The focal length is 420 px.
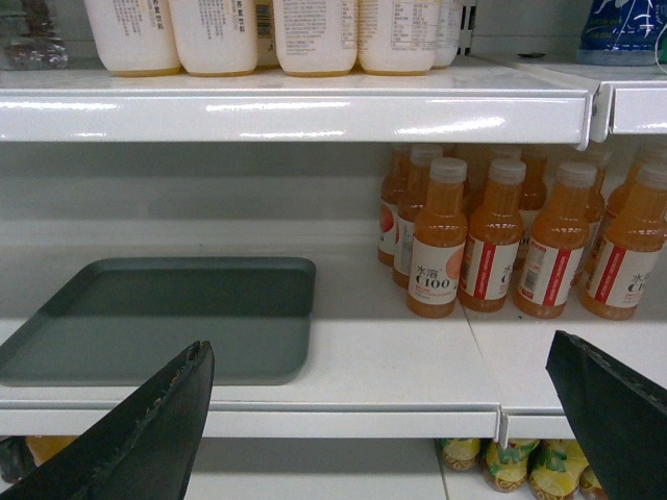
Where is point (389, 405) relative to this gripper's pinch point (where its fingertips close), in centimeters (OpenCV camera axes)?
(3.7, 12.3, 30.9)

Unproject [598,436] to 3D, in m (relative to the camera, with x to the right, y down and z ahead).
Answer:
(0.052, 0.037, 0.084)

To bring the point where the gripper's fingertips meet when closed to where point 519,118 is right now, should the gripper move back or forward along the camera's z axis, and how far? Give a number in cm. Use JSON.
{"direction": "forward", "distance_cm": 15.7}

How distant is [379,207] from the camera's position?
26.26 inches

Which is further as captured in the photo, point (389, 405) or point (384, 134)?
point (389, 405)

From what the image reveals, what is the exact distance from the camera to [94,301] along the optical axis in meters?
0.562

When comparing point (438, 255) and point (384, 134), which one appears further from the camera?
point (438, 255)

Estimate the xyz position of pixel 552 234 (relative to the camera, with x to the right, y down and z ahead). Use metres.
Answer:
(0.247, -0.026, 0.489)

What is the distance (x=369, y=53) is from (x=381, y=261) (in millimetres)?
367

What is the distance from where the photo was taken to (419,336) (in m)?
0.500

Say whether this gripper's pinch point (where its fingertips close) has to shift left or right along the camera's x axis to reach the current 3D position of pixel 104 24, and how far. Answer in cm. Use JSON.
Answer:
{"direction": "left", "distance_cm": 18.6}

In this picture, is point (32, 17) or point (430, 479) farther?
point (430, 479)

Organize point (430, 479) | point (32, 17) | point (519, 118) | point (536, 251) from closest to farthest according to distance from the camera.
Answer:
point (519, 118), point (32, 17), point (536, 251), point (430, 479)

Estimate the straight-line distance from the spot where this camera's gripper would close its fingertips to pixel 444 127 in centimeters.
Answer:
19.6

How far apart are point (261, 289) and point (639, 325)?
491 millimetres

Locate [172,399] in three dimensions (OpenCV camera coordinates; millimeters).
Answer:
(-32, 27, 80)

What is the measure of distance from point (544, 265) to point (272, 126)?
0.388 m

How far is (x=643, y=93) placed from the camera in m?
0.252

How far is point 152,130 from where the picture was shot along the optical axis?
25.7 cm

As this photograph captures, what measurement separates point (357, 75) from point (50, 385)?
43.5 cm

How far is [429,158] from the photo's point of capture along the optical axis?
50.7 cm

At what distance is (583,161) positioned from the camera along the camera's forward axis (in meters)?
0.525

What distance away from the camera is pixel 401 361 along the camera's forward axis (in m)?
0.463

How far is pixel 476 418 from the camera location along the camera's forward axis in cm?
41.1

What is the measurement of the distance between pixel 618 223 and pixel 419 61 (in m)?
0.339

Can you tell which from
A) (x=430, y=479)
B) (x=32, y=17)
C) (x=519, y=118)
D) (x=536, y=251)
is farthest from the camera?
(x=430, y=479)

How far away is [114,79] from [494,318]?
0.477 m
